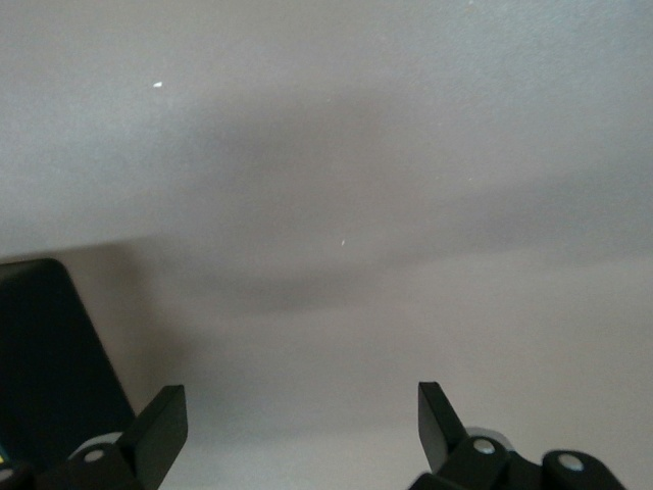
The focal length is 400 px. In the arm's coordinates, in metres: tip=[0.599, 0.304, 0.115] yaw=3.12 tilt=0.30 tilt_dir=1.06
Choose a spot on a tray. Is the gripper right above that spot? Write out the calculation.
Tray: pixel (41, 358)
Spot straight below the gripper: (335, 270)
Error right in the image ≈ -0.194 m
Error up in the image ≈ -0.050 m
Image right, in the arm's axes = (cos(yaw), sin(yaw)) = (cos(3.12), sin(3.12)) = (-1.000, 0.022)
Image up, in the arm's axes = (-sin(yaw), cos(yaw)) = (-0.022, -1.000)
Move = error right × image right + error up × image up = -0.194 × (-1.000, 0.022) + (-0.050) × (-0.022, -1.000) = (0.195, 0.046) m
Goal = tip + move = (0.599, 0.304) + (0.195, 0.046) = (0.794, 0.350) m
Length of the move = √(0.195² + 0.046²) = 0.200 m
Lined up (within 0.02 m)? 0.200 ≥ 0.02, so no
